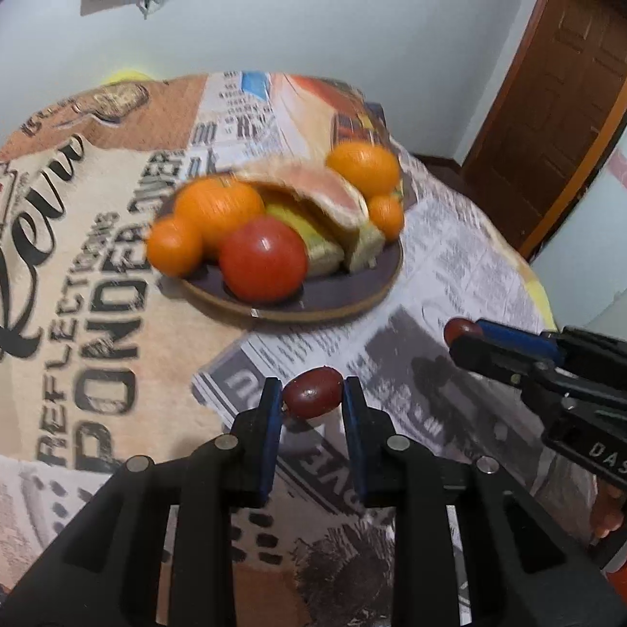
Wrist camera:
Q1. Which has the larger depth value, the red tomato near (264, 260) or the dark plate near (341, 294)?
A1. The dark plate

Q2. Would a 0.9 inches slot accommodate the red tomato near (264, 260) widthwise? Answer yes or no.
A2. No

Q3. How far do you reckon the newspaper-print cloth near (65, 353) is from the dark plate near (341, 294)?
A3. ~0.181 metres

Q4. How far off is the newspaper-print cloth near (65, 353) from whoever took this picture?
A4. ~0.130 metres

